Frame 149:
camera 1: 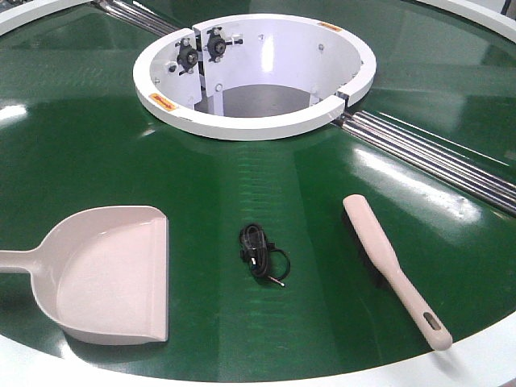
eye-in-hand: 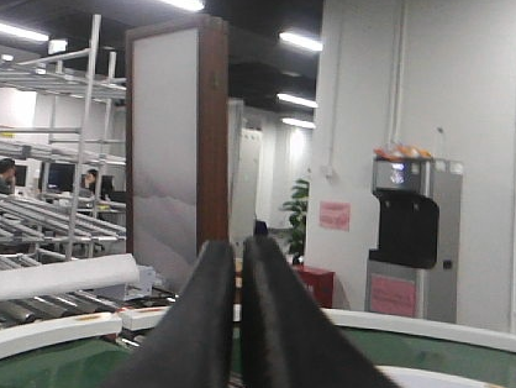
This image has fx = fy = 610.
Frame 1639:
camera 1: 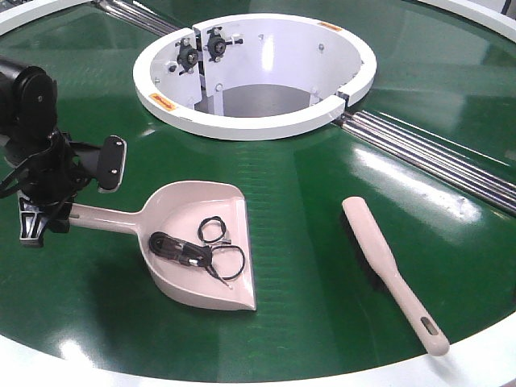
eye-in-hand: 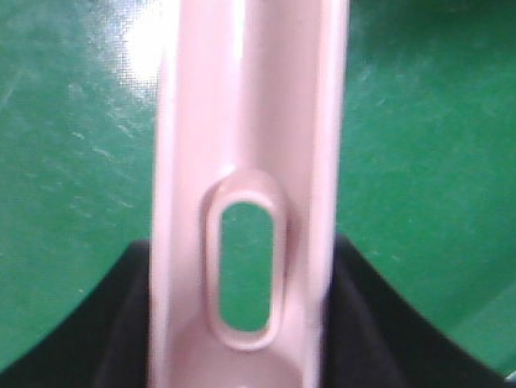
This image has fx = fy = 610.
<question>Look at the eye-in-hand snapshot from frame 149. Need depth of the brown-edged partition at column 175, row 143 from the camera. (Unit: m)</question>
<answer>2.21</answer>
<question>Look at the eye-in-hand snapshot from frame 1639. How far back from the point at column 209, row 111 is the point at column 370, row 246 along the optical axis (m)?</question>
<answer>0.12</answer>
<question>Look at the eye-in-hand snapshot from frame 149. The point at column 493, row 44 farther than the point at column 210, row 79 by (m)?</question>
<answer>1.83</answer>
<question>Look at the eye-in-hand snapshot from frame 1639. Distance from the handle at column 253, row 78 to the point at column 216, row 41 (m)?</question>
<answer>0.01</answer>
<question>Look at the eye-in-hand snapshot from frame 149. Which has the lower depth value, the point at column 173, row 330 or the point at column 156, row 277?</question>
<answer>point at column 173, row 330</answer>
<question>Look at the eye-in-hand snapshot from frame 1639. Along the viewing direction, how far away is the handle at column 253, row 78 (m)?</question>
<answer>0.12</answer>
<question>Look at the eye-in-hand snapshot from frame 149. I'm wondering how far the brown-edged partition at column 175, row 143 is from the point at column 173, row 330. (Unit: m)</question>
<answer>2.15</answer>
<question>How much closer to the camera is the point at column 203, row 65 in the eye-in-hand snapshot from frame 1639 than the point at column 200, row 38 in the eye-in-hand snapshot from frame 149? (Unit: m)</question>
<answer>1.97</answer>
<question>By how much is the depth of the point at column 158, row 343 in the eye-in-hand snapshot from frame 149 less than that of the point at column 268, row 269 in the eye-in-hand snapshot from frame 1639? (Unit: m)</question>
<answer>0.15</answer>
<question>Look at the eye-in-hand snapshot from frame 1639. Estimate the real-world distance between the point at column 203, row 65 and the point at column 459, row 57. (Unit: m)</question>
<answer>0.11</answer>
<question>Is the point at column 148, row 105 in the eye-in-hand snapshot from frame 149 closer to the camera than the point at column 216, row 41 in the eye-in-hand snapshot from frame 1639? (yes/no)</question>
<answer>no</answer>
